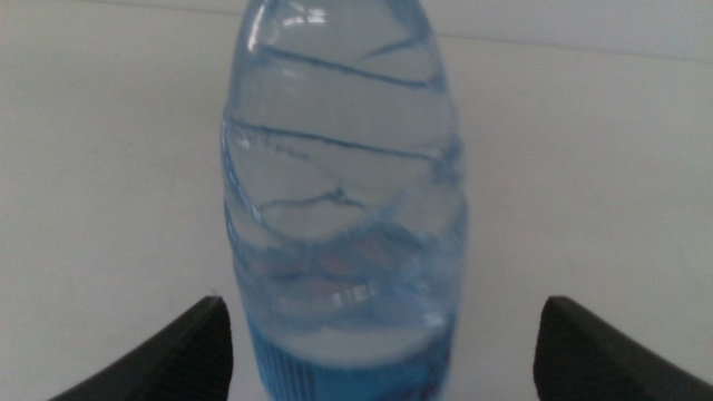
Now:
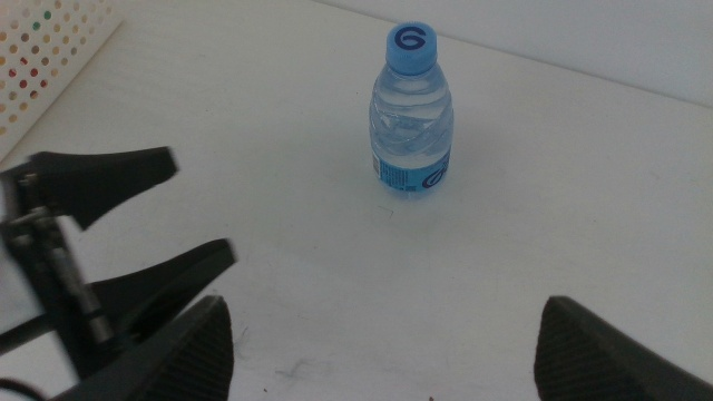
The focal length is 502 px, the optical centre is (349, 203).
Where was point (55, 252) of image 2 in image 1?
moved
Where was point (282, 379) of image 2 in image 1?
out of view
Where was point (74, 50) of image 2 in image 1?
out of view
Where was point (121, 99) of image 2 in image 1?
out of view
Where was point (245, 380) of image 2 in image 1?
out of view
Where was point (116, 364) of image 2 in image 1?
on the gripper
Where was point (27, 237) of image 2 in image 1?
moved
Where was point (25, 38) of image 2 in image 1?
out of view
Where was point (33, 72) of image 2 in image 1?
out of view
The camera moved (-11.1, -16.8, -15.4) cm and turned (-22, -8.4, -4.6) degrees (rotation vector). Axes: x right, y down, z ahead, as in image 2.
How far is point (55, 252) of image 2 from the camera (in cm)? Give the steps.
Match in image 1: it moved, so can't triangulate
Estimated depth ≈ 23.2 cm
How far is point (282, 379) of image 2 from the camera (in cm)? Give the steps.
Match in image 1: out of view, so can't triangulate
Estimated depth ≈ 37.9 cm
